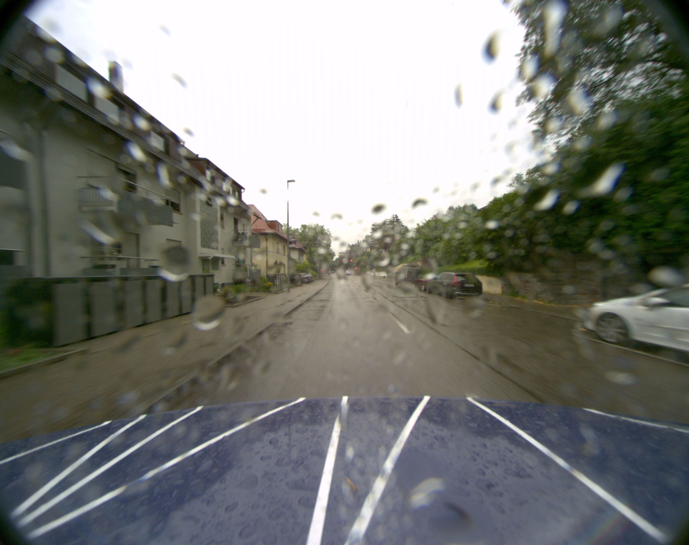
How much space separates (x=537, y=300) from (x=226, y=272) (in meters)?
19.7

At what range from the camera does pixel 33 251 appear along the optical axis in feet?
24.0

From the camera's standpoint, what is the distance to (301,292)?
1985 cm

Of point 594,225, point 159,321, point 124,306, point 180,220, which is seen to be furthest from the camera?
point 180,220

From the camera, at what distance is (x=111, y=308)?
5.78 meters

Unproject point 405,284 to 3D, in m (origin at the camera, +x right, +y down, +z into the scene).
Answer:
(5.72, 0.84, 23.07)

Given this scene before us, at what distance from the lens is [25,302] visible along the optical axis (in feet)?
14.4

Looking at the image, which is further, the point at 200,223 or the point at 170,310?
the point at 200,223

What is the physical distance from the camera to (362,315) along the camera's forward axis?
10.2 meters

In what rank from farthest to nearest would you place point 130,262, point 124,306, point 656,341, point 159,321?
1. point 130,262
2. point 159,321
3. point 124,306
4. point 656,341

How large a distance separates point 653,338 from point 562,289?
9366 mm

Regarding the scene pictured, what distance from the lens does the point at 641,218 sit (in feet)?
26.1

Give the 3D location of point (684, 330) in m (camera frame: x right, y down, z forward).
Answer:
(5.55, 0.90, 3.96)

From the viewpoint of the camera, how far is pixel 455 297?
505 inches

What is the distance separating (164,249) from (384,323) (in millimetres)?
11759

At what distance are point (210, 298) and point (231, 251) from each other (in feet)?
34.4

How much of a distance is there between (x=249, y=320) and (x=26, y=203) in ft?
23.4

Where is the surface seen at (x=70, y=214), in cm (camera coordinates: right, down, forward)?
(-943, -207, 829)

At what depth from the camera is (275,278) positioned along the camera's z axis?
1926 centimetres

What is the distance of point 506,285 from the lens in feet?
46.0

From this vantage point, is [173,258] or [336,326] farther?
[173,258]

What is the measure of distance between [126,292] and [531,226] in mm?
15119

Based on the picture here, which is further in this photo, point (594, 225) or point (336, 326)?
point (594, 225)
